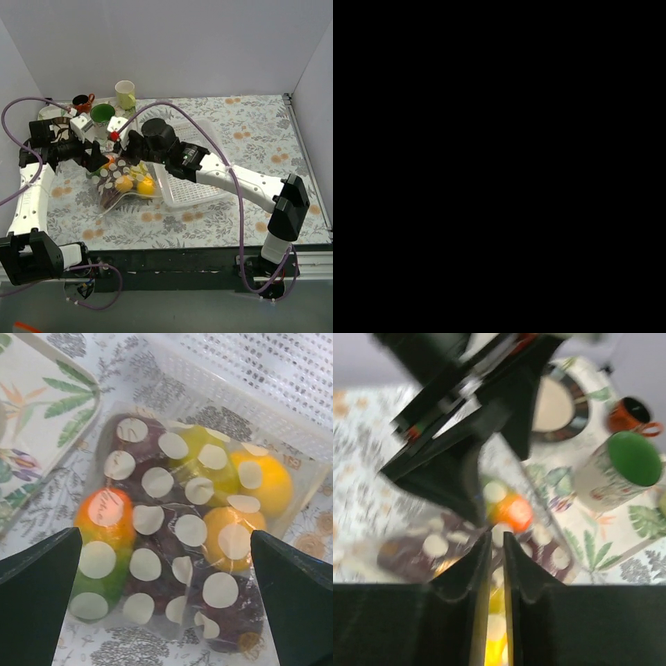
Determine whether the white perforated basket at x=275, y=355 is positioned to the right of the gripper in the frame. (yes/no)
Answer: yes
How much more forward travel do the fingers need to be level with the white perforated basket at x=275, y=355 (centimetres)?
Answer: 33.8
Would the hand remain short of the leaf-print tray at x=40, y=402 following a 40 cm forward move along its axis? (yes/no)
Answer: no
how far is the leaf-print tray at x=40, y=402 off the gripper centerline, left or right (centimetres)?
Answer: left: 15.2
